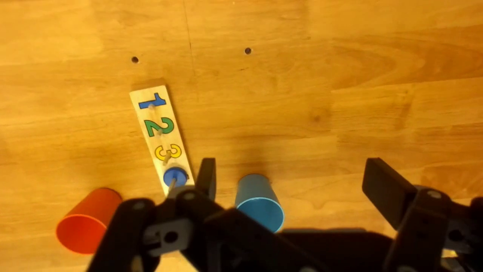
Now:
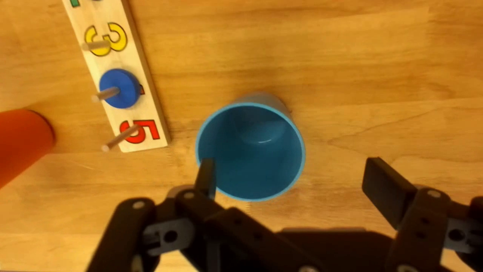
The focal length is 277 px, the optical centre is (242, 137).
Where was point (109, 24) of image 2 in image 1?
[171, 145]
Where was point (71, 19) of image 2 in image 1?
[147, 142]
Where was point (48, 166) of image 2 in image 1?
hidden
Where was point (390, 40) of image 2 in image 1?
[320, 149]
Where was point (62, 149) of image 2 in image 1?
hidden
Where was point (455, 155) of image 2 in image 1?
[353, 199]
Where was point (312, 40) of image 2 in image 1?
[282, 149]
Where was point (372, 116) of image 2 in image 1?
[313, 183]
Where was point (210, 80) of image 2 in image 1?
[226, 168]
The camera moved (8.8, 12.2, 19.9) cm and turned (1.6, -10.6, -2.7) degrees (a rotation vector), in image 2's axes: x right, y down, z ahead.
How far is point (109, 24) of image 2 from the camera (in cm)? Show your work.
Match in image 1: (171, 145)
Lens distortion: small
Corrected for the turn = (171, 145) rotated by (-1.6, 10.6, 2.7) degrees = (223, 150)
Disparity in y = 150 - 24 = 126 px
Pixels from centre = 150 - 137 = 13 px
Depth = (focal length * move down - pixels from centre * move ahead) / disparity = (277 * 12.2 - 13 * 19.9) / 126 = (3379.4 - 258.7) / 126 = 3120.7 / 126 = 24.8 cm
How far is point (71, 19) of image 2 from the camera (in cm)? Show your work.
Match in image 1: (147, 142)
Lens distortion: small
Corrected for the turn = (147, 142) rotated by (-1.6, 10.6, 2.7) degrees = (201, 146)
Disparity in x = 201 - 71 = 130 px
Pixels from centre = 201 - 242 = -41 px
Depth = (focal length * move right - pixels from centre * move ahead) / disparity = (277 * 8.8 - (-41) * 19.9) / 130 = (2437.6 - (-815.9)) / 130 = 3253.5 / 130 = 25.0 cm
